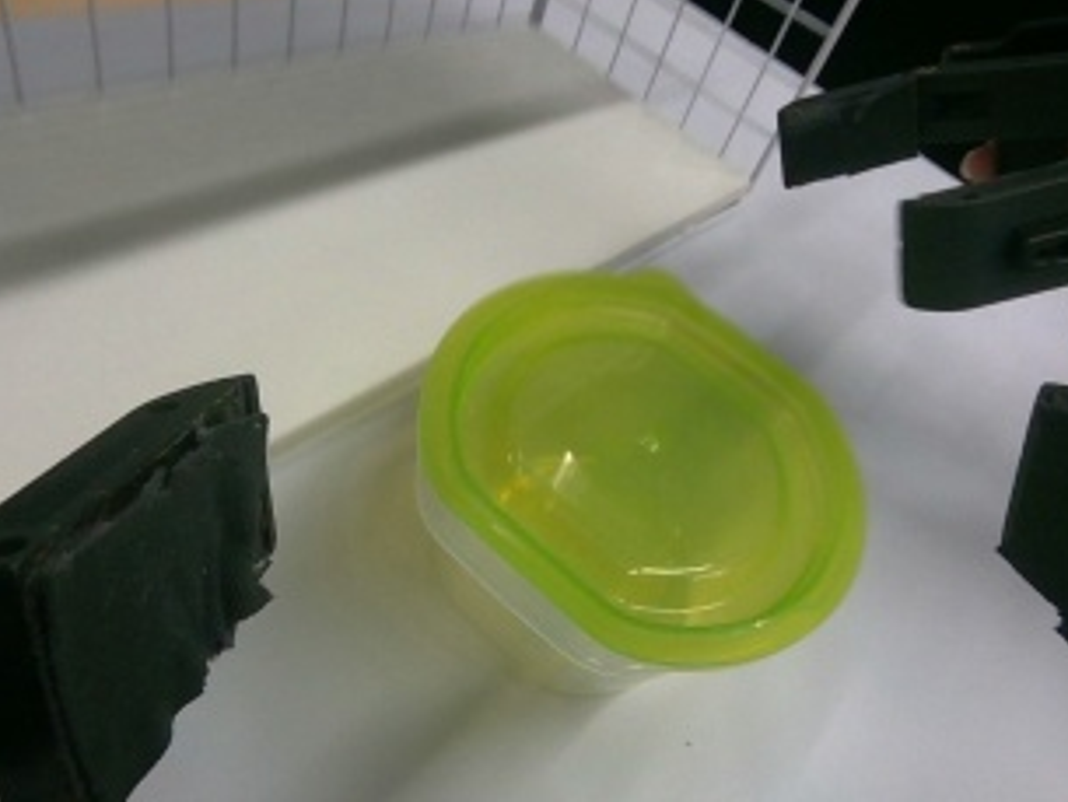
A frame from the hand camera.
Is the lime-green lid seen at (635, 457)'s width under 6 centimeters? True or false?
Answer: false
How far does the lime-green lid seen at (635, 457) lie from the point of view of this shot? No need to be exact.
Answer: about 18 centimeters
